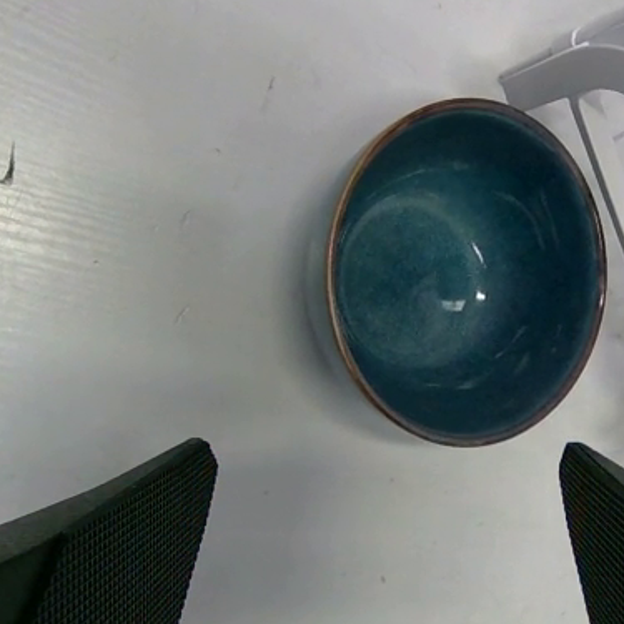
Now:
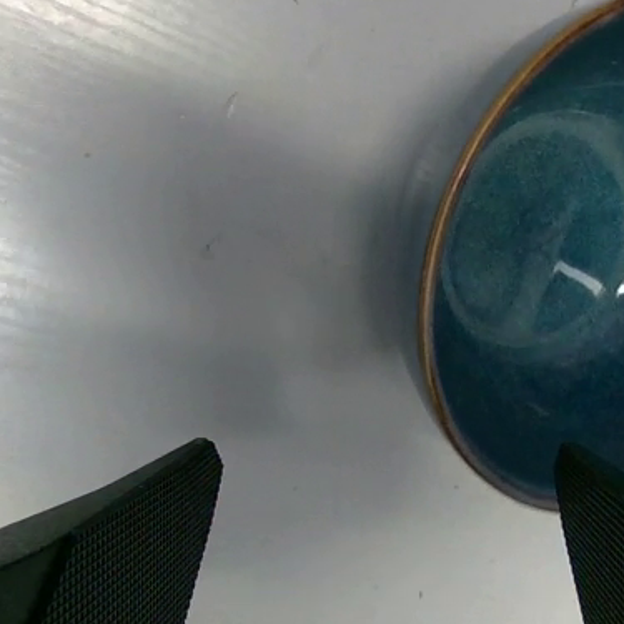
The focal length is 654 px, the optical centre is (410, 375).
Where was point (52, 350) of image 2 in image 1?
[79, 399]
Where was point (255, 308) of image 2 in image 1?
[219, 354]
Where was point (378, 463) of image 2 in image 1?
[327, 465]
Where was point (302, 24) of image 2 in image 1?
[224, 164]
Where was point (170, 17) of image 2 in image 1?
[142, 171]
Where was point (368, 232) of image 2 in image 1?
[289, 292]
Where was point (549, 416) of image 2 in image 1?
[441, 396]
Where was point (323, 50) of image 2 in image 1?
[241, 178]
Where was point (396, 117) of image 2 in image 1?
[295, 214]
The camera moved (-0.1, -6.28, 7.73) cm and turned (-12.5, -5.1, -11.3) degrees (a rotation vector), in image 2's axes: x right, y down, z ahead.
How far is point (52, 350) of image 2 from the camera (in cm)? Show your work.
Match in image 1: (79, 399)
Lens distortion: small
With the camera's turn undone = (79, 399) rotated by (12.5, 5.1, 11.3) degrees = (157, 198)
Disparity in y = 198 - 350 = -152 px
Pixels from centre = 198 - 375 = -177 px
Depth = (focal length * move down - pixels from centre * move ahead) / disparity = (654 * (-6.28) - (-177) * 7.73) / (-152) = (-4107.12 - (-1368.21)) / (-152) = -2738.91 / (-152) = 18.0 cm
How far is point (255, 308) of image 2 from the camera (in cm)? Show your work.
Match in image 1: (219, 354)
Lens distortion: small
With the camera's turn undone = (219, 354) rotated by (12.5, 5.1, 11.3) degrees = (297, 178)
Disparity in y = 178 - 308 = -130 px
Pixels from centre = 178 - 375 = -197 px
Depth = (focal length * move down - pixels from centre * move ahead) / disparity = (654 * (-6.28) - (-197) * 7.73) / (-130) = (-4107.12 - (-1522.81)) / (-130) = -2584.31 / (-130) = 19.9 cm
